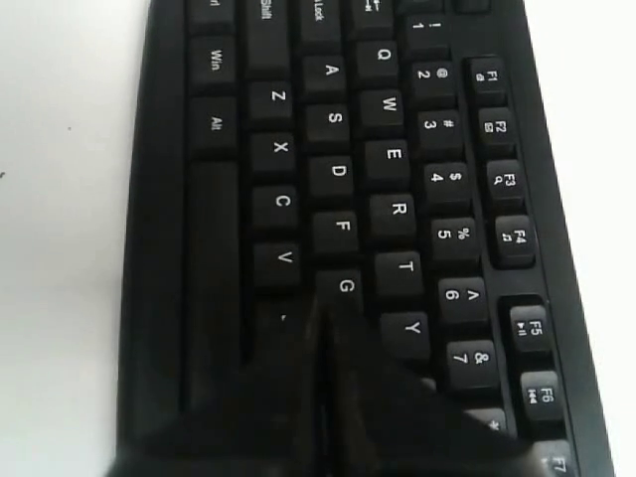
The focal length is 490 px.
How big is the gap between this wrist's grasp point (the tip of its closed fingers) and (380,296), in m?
0.035

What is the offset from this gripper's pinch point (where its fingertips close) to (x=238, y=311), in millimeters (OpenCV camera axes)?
(-25, -6, 27)

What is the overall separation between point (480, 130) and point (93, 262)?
0.450 ft

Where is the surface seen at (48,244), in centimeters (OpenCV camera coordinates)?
(-9.2, 0.9, 16.9)

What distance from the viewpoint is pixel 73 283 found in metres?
0.165

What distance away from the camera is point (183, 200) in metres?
0.159

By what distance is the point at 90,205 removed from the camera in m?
0.173

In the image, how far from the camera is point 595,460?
0.458 ft

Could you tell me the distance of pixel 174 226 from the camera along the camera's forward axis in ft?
0.514

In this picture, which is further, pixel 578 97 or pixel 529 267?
pixel 578 97

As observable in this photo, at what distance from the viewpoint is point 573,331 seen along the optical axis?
5.88 inches

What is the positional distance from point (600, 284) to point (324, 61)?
0.124 metres

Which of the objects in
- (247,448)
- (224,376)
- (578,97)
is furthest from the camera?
(578,97)

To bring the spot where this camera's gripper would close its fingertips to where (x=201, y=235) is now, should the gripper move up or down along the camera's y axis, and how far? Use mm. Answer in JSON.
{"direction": "up", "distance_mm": 28}

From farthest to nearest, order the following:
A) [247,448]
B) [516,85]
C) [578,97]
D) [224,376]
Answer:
[578,97] → [516,85] → [224,376] → [247,448]

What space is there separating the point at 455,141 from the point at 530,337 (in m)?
0.065

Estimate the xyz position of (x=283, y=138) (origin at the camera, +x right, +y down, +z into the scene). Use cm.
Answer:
(-1.1, -2.6, 16.1)

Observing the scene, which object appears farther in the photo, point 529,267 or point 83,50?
point 83,50

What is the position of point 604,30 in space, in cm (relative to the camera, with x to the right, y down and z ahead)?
(11.5, -7.6, 19.9)

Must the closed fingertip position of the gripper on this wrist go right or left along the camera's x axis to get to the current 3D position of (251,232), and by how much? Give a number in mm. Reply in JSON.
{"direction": "left", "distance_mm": 22}

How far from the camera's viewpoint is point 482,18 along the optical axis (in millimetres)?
177

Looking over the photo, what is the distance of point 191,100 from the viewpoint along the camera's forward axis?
166 millimetres

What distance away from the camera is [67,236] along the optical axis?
6.68 inches

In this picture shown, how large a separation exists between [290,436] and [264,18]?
15.0cm

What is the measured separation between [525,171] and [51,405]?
169 millimetres

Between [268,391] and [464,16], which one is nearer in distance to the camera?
[268,391]

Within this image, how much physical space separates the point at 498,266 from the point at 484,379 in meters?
0.034
